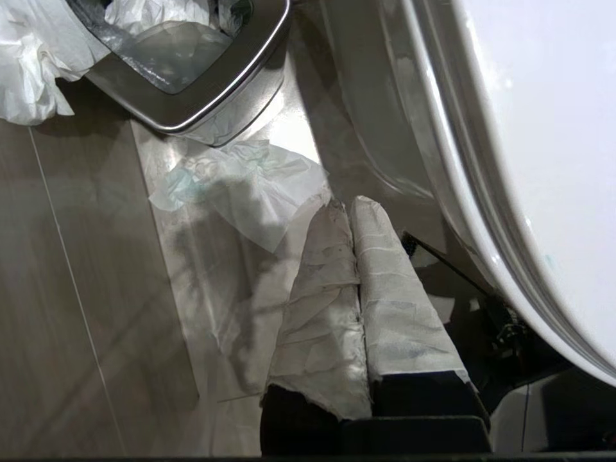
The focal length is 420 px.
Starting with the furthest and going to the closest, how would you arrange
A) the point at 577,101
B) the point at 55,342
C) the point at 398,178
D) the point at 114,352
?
the point at 398,178 > the point at 114,352 > the point at 55,342 > the point at 577,101

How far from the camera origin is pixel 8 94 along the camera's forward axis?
1.075 feet

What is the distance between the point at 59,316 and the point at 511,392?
1.552ft

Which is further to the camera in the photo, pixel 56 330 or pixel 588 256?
pixel 56 330

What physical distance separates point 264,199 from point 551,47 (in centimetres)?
47.5

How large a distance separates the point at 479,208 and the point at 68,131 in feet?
1.369

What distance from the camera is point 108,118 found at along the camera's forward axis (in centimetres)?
56.5

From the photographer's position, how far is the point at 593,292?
0.248 meters

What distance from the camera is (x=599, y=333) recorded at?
0.254 m

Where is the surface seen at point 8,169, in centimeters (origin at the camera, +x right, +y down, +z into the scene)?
(-23.9, -4.9, 33.0)

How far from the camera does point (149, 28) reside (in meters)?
0.423

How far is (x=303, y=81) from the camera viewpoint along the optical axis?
0.651 m

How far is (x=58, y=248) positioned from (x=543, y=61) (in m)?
0.398

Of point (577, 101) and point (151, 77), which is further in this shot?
point (151, 77)

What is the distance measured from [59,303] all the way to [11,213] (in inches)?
3.35

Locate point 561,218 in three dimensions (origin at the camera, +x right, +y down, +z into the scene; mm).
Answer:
(146, -7, 239)

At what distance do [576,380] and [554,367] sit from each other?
0.087 ft

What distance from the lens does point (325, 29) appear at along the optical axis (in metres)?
0.644

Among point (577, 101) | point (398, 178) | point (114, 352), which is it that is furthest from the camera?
point (398, 178)

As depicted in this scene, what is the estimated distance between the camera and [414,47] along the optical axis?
248mm

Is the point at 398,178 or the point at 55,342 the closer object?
the point at 55,342

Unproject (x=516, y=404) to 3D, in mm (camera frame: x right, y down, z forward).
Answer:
(240, 200, 473)

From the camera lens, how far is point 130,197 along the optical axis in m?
0.579
